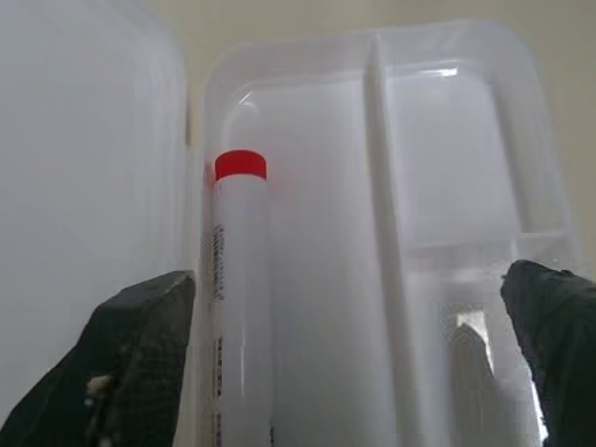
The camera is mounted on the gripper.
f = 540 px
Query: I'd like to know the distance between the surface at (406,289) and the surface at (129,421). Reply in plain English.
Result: Going straight from the surface at (406,289) to the surface at (129,421) covers 86 mm.
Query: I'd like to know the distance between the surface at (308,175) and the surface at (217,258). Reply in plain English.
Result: Going straight from the surface at (308,175) to the surface at (217,258) covers 35 mm.
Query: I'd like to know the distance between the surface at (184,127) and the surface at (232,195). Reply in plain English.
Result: Going straight from the surface at (184,127) to the surface at (232,195) covers 30 mm.
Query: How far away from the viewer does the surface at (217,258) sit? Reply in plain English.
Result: The estimated depth of the surface at (217,258) from the camera is 141 mm.
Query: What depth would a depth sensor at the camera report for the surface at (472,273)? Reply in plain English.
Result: From the lens, the surface at (472,273) is about 137 mm away.
